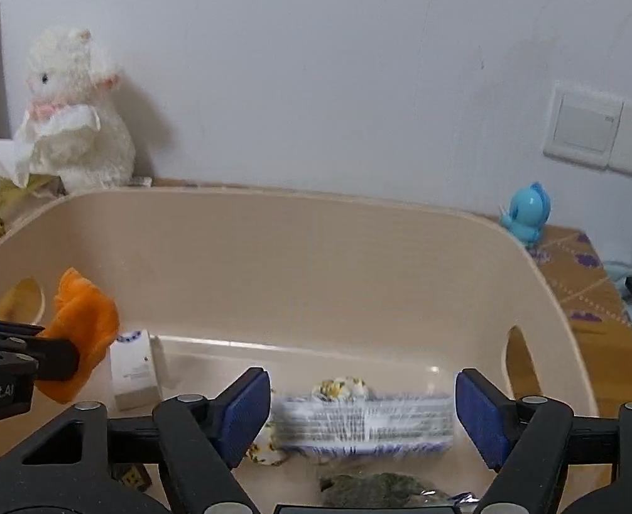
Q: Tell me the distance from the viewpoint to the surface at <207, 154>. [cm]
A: 60.2
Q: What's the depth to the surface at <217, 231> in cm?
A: 30.4
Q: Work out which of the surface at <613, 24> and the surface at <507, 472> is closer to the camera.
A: surface at <507, 472>
